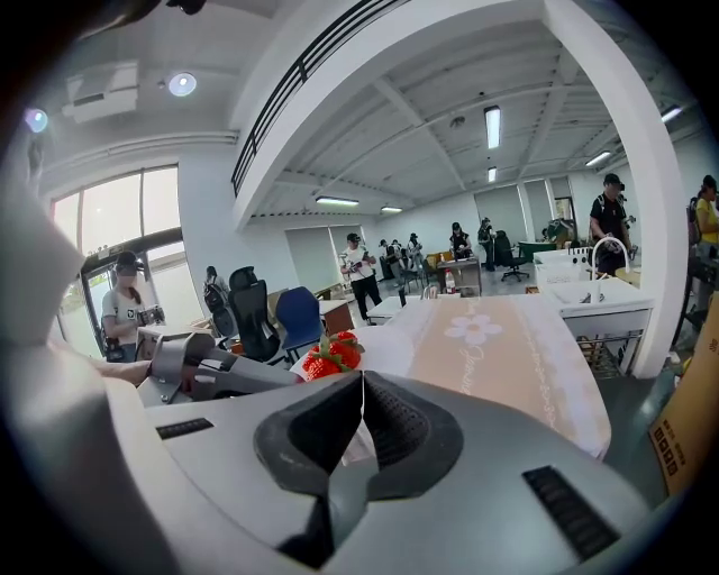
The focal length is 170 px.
Give the depth of the strawberries near (335, 348) relative to the camera.
Options: 0.16 m | 0.09 m
0.16 m
Give the depth of the surface at (253, 283) relative to the camera.
Options: 1.36 m | 0.80 m
1.36 m
Find the distance between the surface at (457, 145) and the camera.
Options: 2.36 m | 3.76 m | 6.01 m
2.36 m
